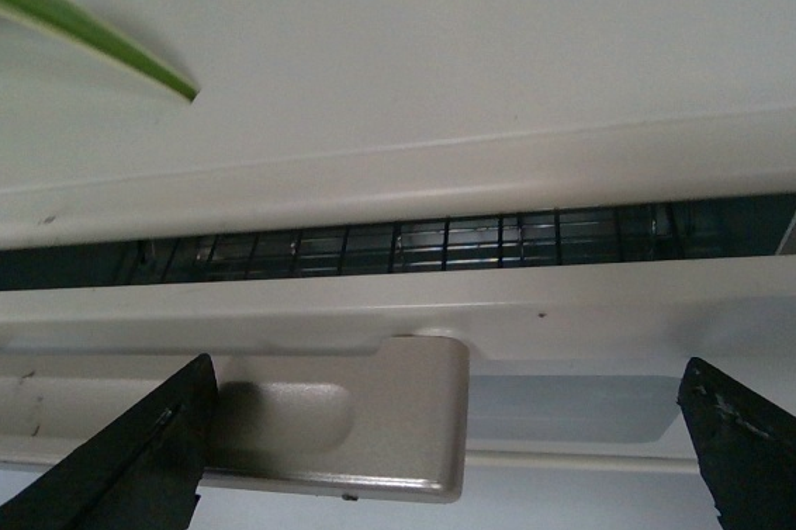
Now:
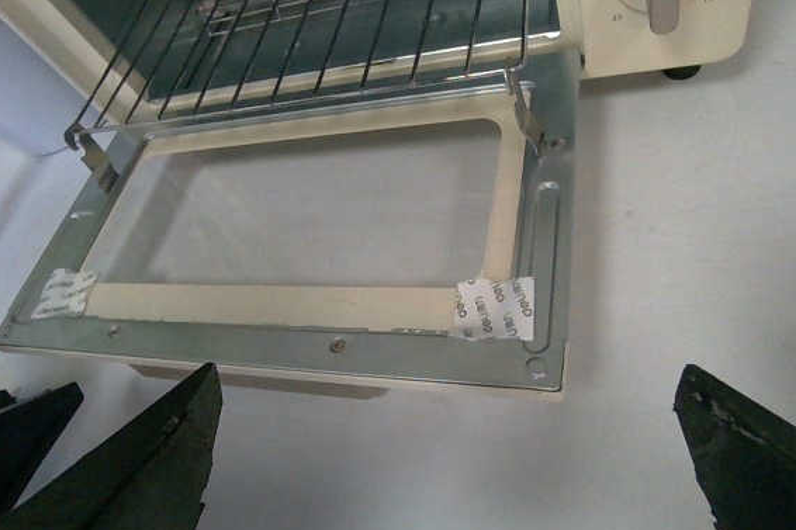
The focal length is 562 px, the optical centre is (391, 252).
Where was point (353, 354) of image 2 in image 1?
out of view
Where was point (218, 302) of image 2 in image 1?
out of view
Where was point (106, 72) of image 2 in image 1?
hidden
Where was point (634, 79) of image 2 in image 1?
hidden
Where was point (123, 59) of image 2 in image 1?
hidden
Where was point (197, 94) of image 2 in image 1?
hidden
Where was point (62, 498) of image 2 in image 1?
on the gripper
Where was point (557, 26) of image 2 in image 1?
hidden
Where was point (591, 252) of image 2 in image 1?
out of view
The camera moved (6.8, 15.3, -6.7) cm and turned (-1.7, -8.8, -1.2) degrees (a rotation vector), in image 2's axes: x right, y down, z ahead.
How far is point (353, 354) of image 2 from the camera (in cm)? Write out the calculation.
Same point in image 1: out of view, so can't triangulate
Depth by eye: about 20.8 cm
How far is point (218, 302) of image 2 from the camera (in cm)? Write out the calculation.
Same point in image 1: out of view, so can't triangulate
Depth by eye: about 25.1 cm
